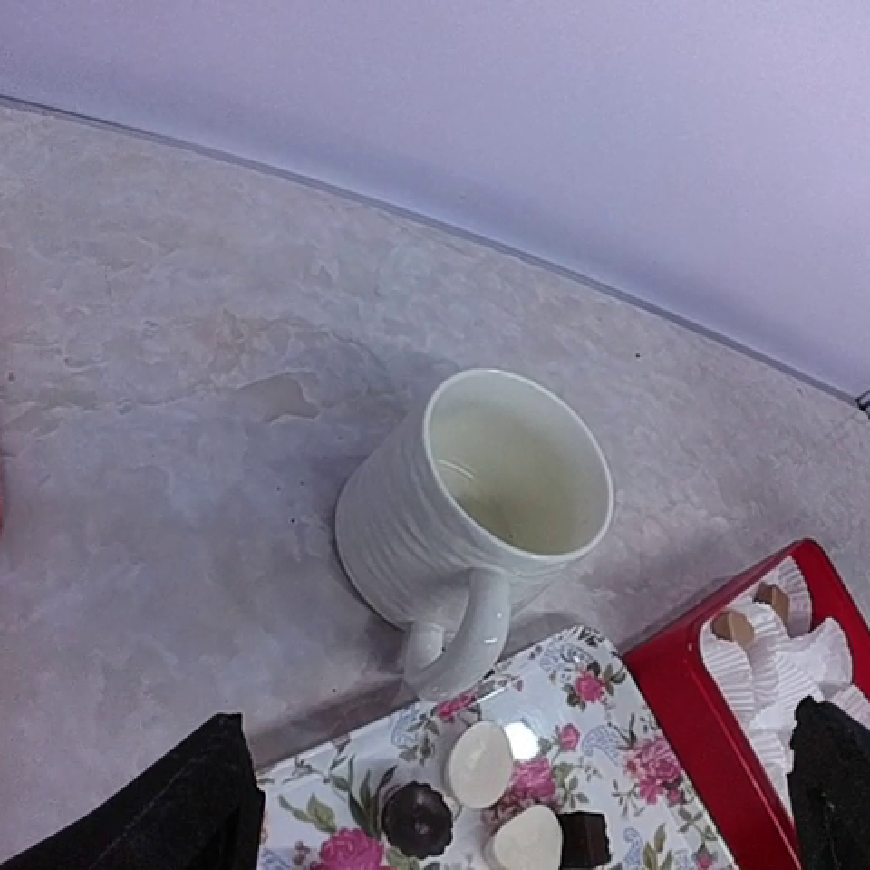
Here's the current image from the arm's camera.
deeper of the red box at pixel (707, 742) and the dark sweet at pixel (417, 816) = the red box
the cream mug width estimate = 8 cm
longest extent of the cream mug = 12 cm
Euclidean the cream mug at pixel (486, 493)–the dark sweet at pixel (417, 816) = 16 cm
